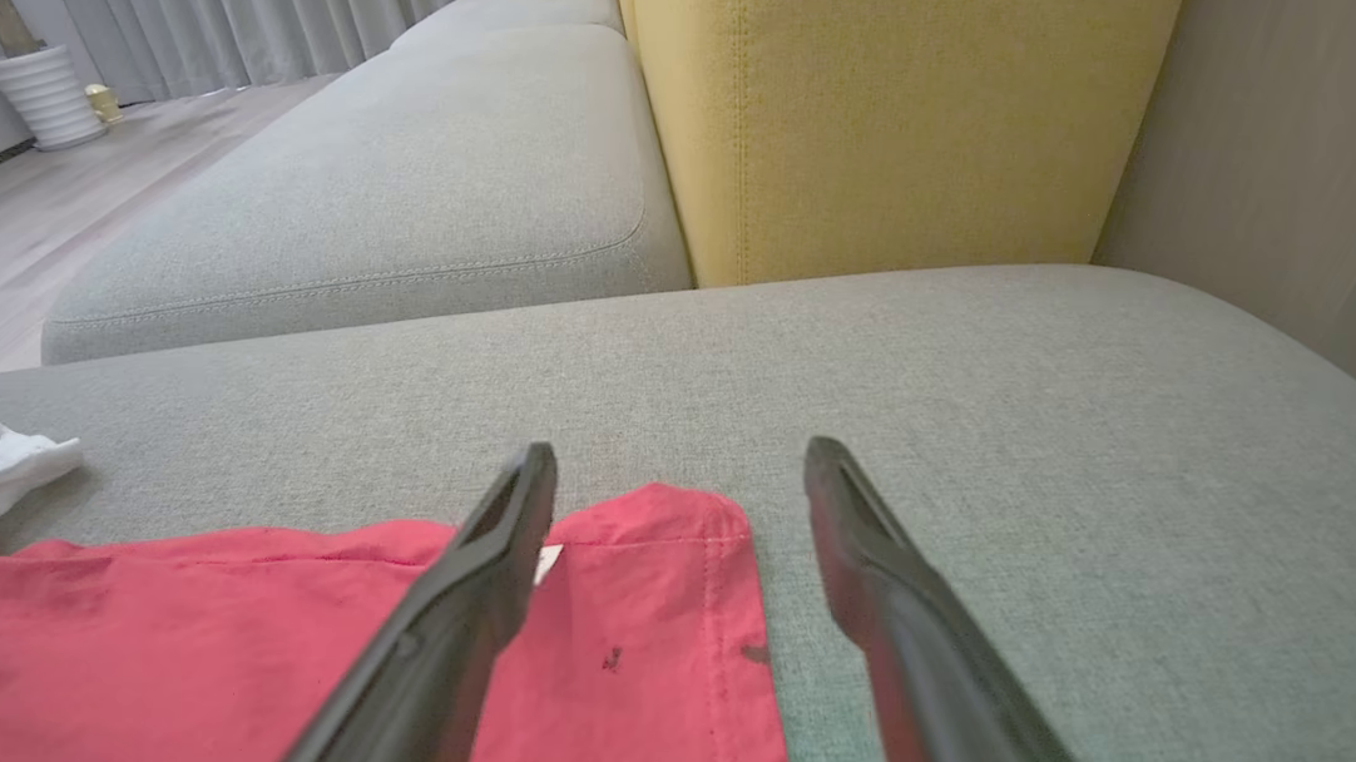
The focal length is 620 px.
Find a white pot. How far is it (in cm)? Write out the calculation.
Position in the image: (33, 77)
Opposite edges: (17, 111), (78, 81)
Size in the image = √((78 - 17)² + (111 - 81)²) = 68 px
Physical size ≈ 27.0 cm
Distance = focal length × physical size / size in the image = 620 × 27.0 / 68 = 246.2 cm
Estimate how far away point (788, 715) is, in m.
0.156
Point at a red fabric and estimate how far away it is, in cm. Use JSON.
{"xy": [104, 678], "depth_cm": 16.8}
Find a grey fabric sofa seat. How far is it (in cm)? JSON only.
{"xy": [450, 189], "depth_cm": 54.1}
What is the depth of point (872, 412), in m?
0.245
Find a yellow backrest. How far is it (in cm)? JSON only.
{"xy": [901, 55], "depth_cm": 36.3}
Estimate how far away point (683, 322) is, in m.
0.322
